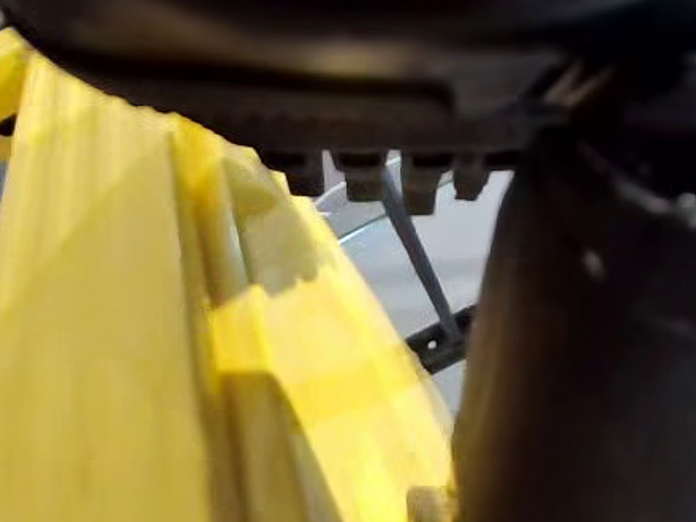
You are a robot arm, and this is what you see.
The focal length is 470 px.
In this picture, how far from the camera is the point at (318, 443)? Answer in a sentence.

As far as I can tell, the point at (318, 443) is 7.2 cm from the camera.

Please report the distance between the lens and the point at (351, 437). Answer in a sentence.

The estimated depth of the point at (351, 437) from the camera is 8.0 cm.

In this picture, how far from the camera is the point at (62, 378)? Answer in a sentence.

The point at (62, 378) is at a depth of 7.0 cm.

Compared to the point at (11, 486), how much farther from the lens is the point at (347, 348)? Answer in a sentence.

The depth of the point at (347, 348) exceeds that of the point at (11, 486) by 2.9 cm.

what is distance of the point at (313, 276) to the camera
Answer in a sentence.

The camera sees the point at (313, 276) at a depth of 9.9 cm.

